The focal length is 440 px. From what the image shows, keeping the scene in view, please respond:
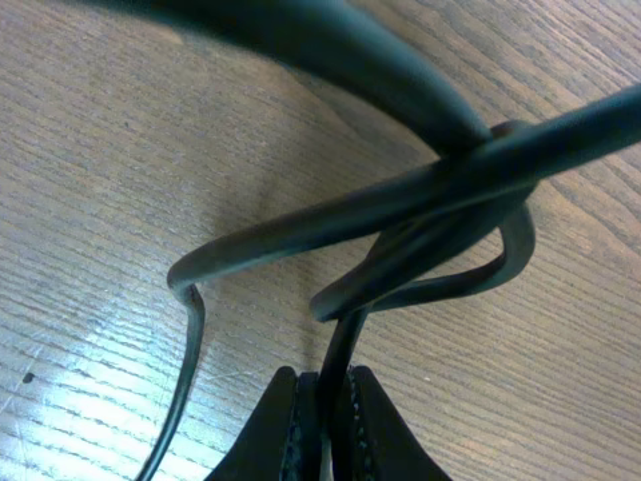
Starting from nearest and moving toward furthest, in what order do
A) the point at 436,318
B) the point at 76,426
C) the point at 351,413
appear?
the point at 351,413 < the point at 76,426 < the point at 436,318

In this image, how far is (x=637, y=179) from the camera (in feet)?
0.702

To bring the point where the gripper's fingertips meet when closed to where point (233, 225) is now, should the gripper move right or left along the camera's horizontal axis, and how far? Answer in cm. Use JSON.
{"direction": "left", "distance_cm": 3.4}

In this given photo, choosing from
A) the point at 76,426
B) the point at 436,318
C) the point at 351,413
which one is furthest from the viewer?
the point at 436,318

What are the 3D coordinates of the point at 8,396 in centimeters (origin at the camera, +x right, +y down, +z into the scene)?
(-10.8, 5.4, 15.0)

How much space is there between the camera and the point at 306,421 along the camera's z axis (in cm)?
8.0

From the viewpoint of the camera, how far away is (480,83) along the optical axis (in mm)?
197

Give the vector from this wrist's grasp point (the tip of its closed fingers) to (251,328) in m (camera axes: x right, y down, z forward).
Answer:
(-0.027, 0.000, 0.074)

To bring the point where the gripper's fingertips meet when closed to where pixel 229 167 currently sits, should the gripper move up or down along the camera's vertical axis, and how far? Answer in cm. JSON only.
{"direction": "up", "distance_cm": 6.2}

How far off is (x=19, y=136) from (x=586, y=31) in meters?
0.255

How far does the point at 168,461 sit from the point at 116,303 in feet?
0.201

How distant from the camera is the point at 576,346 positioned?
20.1 cm

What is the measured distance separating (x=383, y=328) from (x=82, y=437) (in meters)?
0.119

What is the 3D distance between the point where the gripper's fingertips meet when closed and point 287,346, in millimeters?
78

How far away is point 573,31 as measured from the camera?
0.210m

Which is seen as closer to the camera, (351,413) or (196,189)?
(351,413)

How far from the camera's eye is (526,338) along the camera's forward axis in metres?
0.195

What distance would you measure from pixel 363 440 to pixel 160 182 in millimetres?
131

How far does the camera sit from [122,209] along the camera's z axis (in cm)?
16.1

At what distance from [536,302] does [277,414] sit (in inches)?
6.52

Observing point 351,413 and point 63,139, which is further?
point 63,139

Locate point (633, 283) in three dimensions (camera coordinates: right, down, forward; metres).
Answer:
(0.154, 0.021, 0.210)

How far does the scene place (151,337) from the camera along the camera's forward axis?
16.1 cm

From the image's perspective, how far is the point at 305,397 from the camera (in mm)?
83

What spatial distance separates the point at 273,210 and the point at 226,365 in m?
0.063

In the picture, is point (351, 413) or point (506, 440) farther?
point (506, 440)

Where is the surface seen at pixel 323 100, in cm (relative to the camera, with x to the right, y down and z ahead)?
(0.1, -5.8, 18.0)
